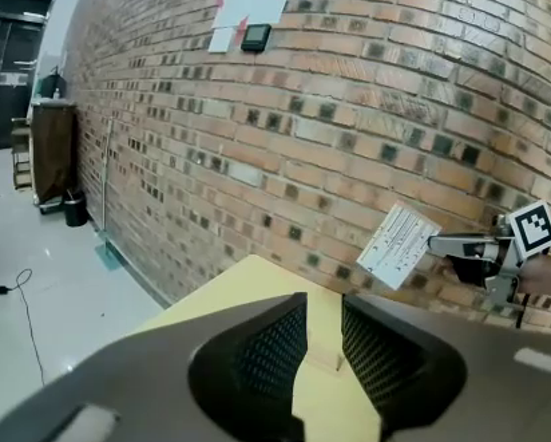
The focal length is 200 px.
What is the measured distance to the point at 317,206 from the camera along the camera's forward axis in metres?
0.551

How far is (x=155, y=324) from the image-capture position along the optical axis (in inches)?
15.44

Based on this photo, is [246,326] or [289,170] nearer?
[246,326]

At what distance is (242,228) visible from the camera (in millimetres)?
711

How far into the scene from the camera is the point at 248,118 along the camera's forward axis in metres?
0.582

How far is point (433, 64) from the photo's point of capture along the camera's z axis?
11.59 inches

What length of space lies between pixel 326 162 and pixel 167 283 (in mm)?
1102

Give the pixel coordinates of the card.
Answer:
[397, 244]

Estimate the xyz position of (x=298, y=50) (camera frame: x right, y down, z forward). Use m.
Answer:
(0.044, -0.472, 0.445)

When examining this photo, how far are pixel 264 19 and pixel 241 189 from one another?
0.558m

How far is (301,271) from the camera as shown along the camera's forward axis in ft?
2.103

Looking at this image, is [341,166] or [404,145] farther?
[341,166]

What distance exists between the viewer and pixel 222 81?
1.943 feet

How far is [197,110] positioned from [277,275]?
2.121 feet

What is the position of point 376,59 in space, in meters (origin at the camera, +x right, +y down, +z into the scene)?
(0.231, -0.398, 0.359)

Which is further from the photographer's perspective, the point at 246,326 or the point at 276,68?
the point at 276,68

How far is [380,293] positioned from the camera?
529 mm

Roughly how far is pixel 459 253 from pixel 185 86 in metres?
0.974
